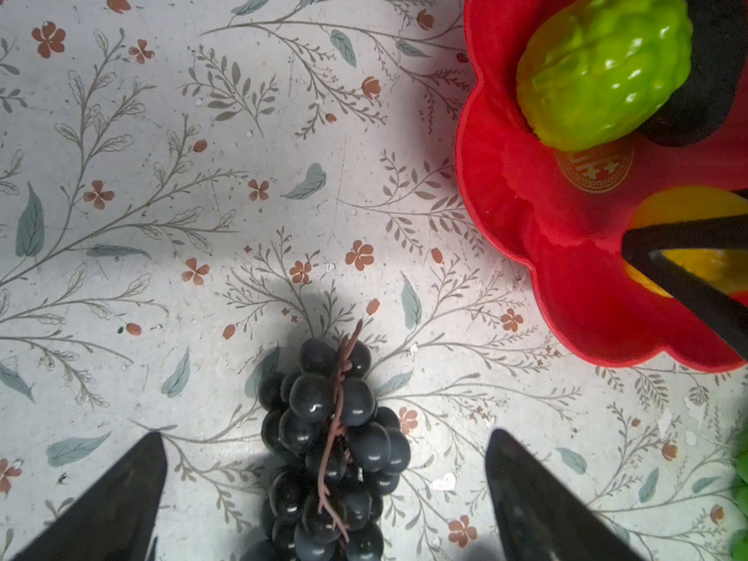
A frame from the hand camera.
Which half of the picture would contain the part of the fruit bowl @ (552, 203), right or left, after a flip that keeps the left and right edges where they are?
right

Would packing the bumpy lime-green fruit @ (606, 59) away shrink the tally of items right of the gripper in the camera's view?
yes

